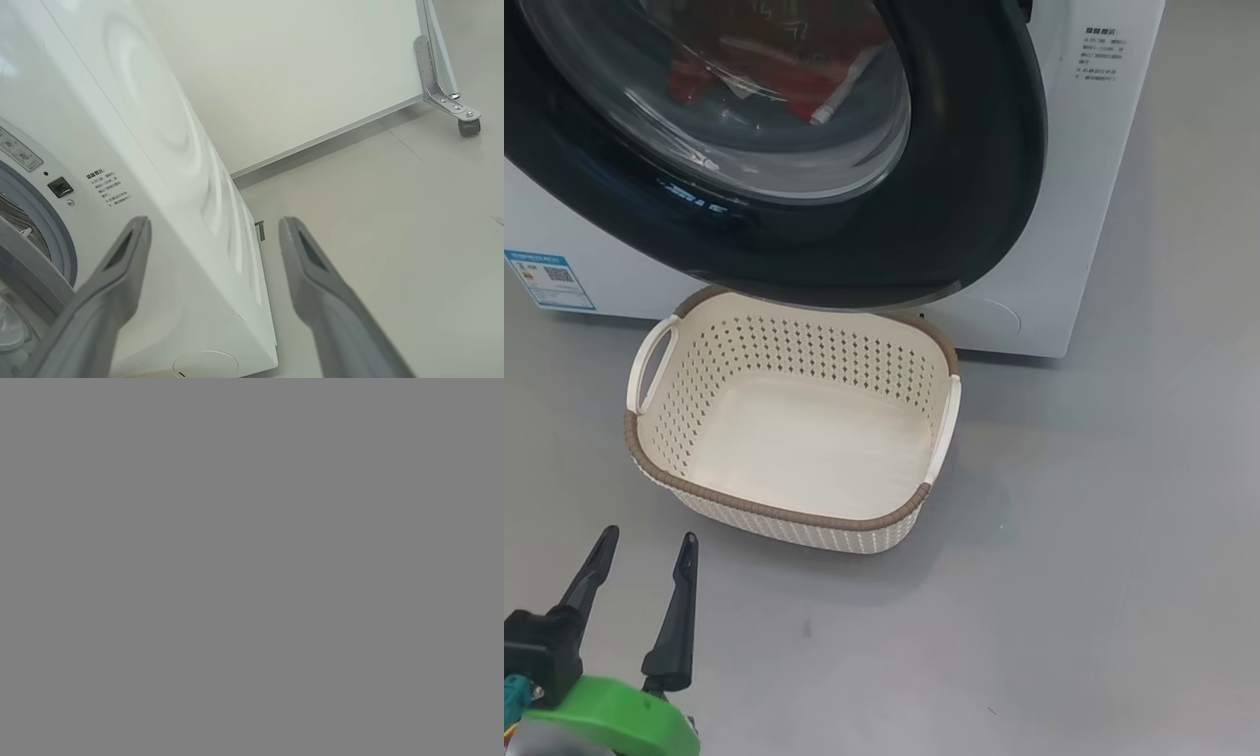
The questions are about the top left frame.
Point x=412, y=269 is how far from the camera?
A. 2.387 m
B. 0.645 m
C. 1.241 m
B
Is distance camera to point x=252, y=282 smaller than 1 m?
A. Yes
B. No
A
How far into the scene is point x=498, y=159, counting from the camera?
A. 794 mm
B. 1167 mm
A
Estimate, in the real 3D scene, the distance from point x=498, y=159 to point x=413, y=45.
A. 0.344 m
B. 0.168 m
A
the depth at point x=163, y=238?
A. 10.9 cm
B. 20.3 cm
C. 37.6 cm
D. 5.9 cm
C
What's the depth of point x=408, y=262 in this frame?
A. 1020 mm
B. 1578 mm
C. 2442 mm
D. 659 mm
D
